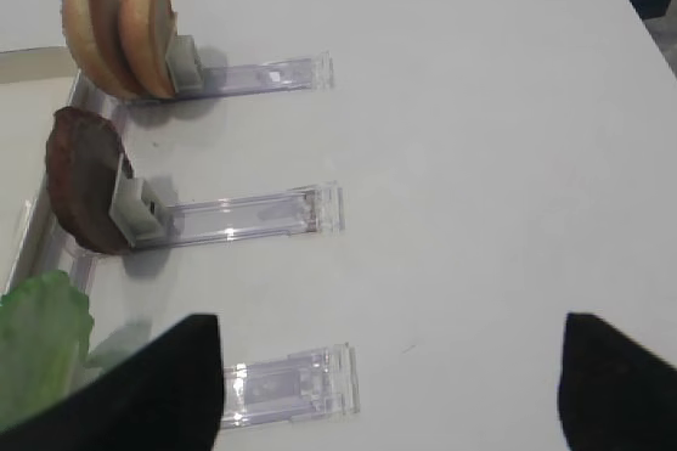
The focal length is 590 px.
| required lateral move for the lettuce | left |
